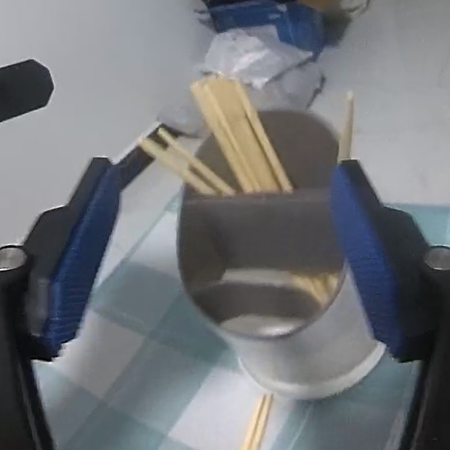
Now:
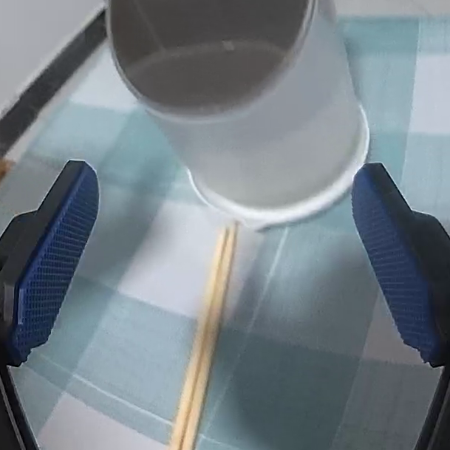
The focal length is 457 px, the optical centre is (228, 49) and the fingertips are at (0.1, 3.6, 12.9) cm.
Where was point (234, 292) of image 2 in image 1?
[266, 448]
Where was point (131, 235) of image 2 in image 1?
[181, 392]
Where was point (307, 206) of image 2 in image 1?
[334, 384]
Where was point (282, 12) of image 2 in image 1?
[326, 253]
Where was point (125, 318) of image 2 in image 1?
out of view
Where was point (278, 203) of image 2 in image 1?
[308, 380]
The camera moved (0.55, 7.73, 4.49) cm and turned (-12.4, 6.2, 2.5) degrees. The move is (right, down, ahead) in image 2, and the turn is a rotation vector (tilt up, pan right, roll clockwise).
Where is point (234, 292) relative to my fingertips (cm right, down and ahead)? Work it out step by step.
In image 1: (266, 448)
Lens distortion: too large to triangulate
Estimated depth ≈ 22.0 cm
Right of the camera ≈ 0.4 cm
Down from the camera ≈ 13.0 cm
Offset = (right, down, depth) - fingertips = (0.4, 13.0, 22.0) - (0.1, 3.6, 12.9) = (0.3, 9.4, 9.1) cm
Would the fingertips close on that exact spot? no
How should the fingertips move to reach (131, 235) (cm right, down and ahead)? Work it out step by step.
In image 1: (181, 392)
Lens distortion: too large to triangulate
Estimated depth ≈ 27.1 cm
Right of the camera ≈ -6.2 cm
Down from the camera ≈ 11.9 cm
Offset = (right, down, depth) - fingertips = (-6.2, 11.9, 27.1) - (0.1, 3.6, 12.9) = (-6.3, 8.3, 14.2) cm
Would the fingertips close on that exact spot? no
